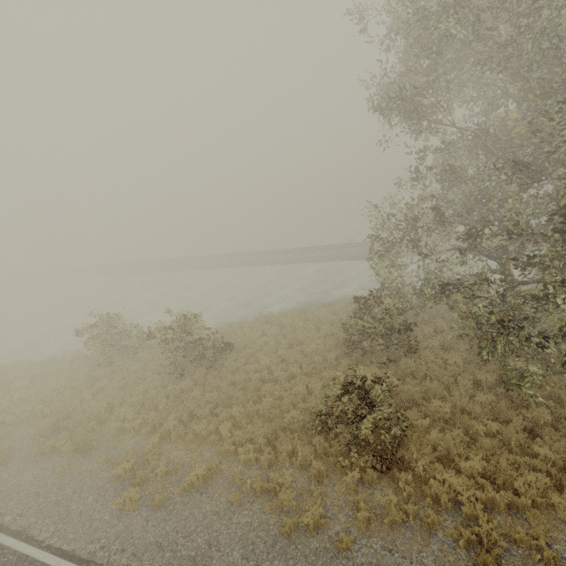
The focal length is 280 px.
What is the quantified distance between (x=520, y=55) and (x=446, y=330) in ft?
34.5

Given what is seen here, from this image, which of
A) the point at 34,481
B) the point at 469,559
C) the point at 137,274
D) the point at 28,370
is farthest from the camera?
the point at 137,274

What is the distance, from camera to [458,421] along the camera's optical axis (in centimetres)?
865

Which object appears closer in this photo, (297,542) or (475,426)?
(297,542)

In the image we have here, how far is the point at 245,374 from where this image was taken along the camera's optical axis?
13289mm

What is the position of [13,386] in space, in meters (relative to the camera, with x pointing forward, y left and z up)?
(14.91, 14.19, -5.48)

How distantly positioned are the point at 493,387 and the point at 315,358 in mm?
6808

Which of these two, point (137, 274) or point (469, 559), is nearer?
point (469, 559)

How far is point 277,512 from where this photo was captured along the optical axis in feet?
23.6

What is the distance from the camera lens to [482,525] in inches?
246

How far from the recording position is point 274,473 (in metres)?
7.78

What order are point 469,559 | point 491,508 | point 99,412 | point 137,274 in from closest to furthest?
point 469,559 < point 491,508 < point 99,412 < point 137,274

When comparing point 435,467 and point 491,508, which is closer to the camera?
point 491,508

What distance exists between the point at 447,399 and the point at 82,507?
11.9 meters

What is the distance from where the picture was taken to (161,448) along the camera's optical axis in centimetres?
979

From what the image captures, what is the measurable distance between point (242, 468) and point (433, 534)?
511cm

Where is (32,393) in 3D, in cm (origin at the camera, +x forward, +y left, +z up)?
(1425, 1262, -554)

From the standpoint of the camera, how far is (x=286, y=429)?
9945 millimetres

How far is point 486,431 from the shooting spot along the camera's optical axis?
27.8 feet

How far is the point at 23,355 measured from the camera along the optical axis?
2023 centimetres

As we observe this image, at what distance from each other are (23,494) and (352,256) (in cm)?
2839
